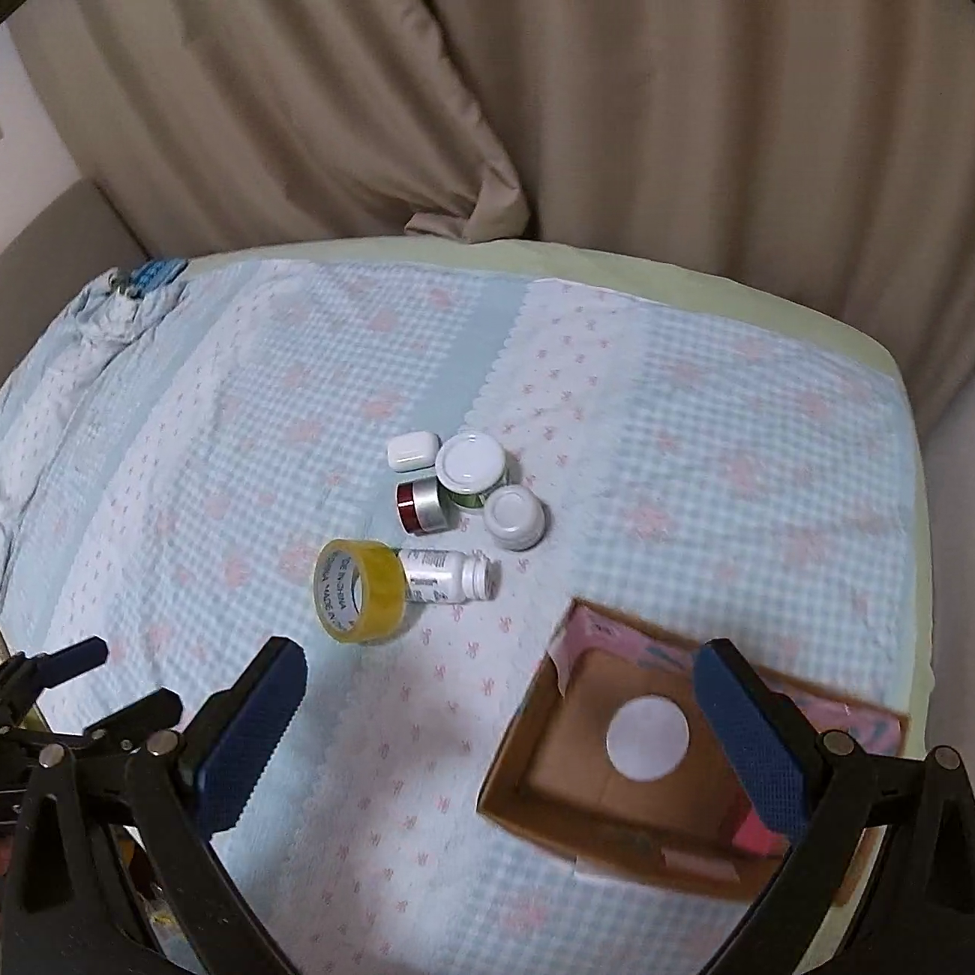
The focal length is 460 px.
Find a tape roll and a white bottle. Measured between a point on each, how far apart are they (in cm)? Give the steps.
Tape roll: at (346, 587), depth ≈ 43.5 cm
White bottle: at (439, 577), depth ≈ 40.4 cm
Difference in the image plane ≈ 9.9 cm
Depth difference = 43.5 - 40.4 = 3.1 cm
Distance = √(difference in the image plane² + depth difference²) = √(9.9² + 3.1²) = 10.4 cm
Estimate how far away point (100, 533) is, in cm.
52.9
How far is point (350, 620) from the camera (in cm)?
41.6
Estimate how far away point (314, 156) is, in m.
0.65
